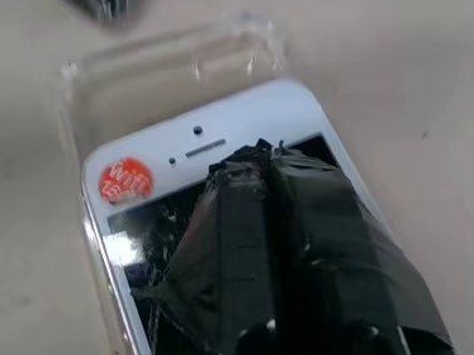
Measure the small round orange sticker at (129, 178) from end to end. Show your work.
Actual span: about 1.2 cm
Edge pixels: (99, 186), (152, 173)
Span in the image = sqrt((152 - 99)^2 + (186 - 173)^2) = 55 px
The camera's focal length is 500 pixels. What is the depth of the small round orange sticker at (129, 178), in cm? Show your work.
Distance = focal length * actual span / span in the image = 500 * 1.2 / 55 = 10.9 cm
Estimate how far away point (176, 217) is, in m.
0.111
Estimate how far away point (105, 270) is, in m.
0.109
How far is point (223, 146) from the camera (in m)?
0.119
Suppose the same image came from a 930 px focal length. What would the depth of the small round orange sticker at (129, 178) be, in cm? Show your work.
Distance = focal length * actual span / span in the image = 930 * 1.2 / 55 = 20.3 cm
